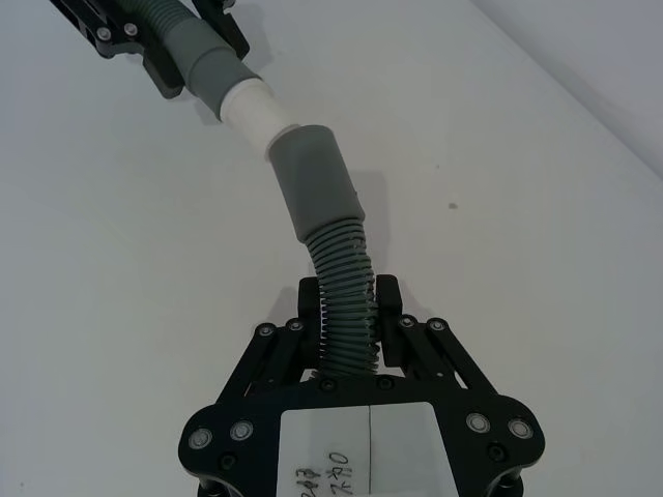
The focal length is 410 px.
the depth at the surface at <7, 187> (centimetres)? 19.8 centimetres
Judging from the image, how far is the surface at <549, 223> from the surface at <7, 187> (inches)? 11.2 inches
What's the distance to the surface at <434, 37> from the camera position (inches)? 10.8 inches
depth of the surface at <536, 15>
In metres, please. 0.271 metres
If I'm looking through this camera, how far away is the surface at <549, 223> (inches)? 8.9 inches
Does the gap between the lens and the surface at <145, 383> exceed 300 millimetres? no
